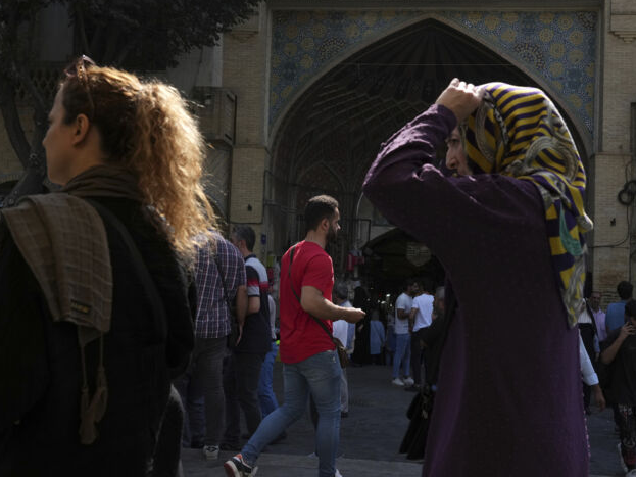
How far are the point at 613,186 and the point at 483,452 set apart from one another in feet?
47.5

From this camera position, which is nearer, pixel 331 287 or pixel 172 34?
pixel 331 287

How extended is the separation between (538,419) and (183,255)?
83 cm

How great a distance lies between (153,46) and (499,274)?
1202 cm

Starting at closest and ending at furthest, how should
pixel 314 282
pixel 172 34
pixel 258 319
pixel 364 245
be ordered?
pixel 314 282 → pixel 258 319 → pixel 172 34 → pixel 364 245

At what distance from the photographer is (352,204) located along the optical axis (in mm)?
22931

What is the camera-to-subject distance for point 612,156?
15037 millimetres

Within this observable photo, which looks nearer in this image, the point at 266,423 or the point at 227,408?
the point at 266,423

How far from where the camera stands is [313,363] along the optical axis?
4.33 metres

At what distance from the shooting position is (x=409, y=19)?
52.3 ft

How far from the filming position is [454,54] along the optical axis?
1802cm

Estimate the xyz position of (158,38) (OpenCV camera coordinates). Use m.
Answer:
(-2.56, -3.22, 12.50)

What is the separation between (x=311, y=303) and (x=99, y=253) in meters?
2.90

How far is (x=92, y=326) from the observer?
138 centimetres

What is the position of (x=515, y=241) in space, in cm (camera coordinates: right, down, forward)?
(41, 1, 160)

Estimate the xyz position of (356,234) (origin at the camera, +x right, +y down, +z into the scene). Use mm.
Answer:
(1138, -120, 22742)

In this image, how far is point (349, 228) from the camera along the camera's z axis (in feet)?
74.4

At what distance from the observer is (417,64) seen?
59.3ft

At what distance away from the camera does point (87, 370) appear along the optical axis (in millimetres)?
1391

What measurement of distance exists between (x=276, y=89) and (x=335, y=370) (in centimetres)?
1252

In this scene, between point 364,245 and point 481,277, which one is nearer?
point 481,277

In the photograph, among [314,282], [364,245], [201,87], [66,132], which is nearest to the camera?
[66,132]

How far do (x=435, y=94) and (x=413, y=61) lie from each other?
5.54 ft
